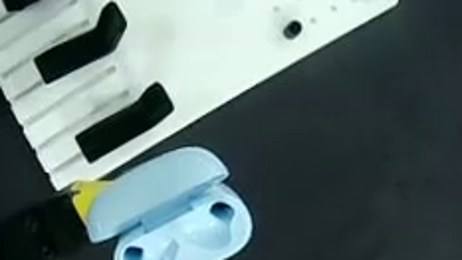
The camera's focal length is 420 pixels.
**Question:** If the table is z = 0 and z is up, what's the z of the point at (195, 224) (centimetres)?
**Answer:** 15.5

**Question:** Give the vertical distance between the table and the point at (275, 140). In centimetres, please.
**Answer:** 0.0

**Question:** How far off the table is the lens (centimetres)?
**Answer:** 29.2

